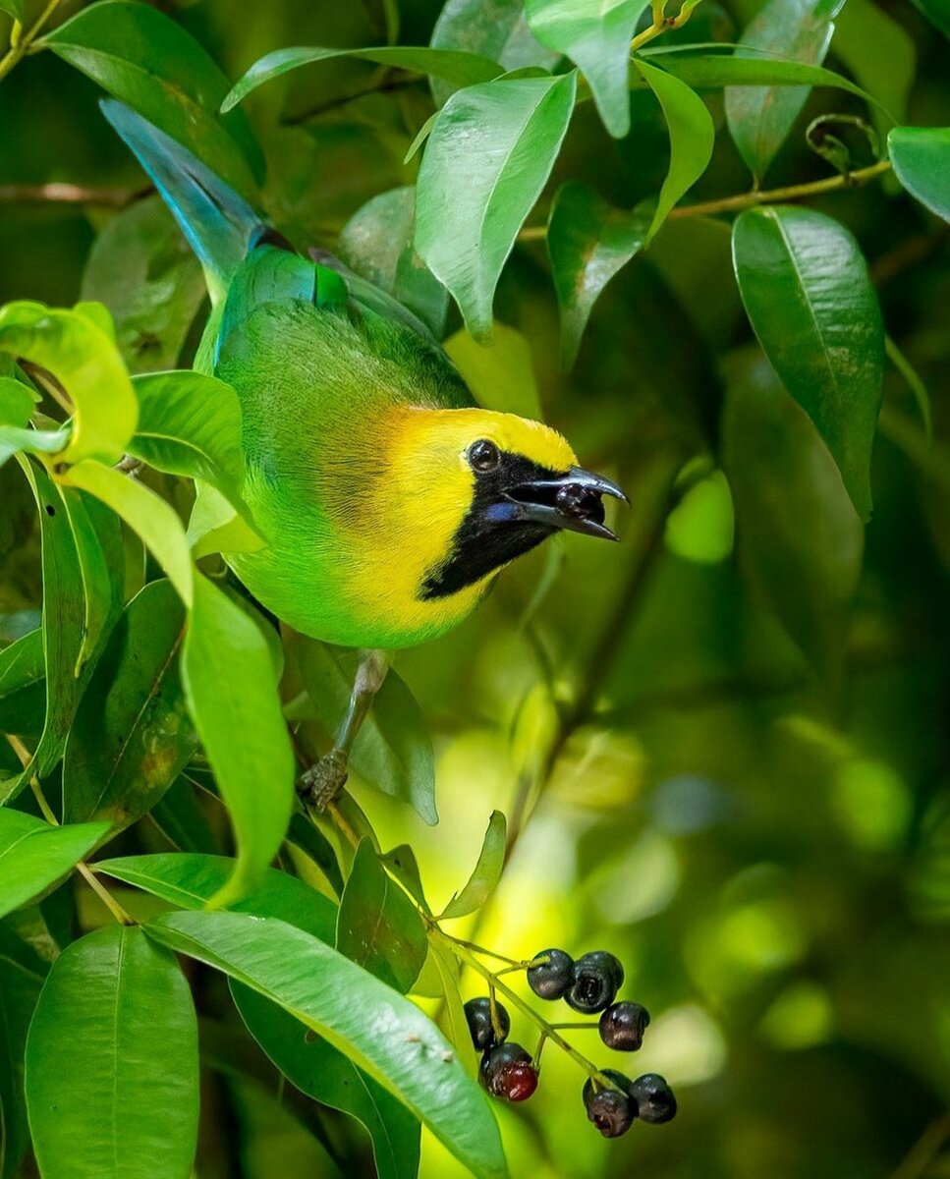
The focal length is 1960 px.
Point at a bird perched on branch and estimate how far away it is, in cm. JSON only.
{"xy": [356, 440], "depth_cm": 35.6}
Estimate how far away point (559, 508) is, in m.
0.34
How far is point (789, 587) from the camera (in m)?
0.41
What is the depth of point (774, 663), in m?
0.49
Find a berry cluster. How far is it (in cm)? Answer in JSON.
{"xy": [613, 1030], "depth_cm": 32.5}
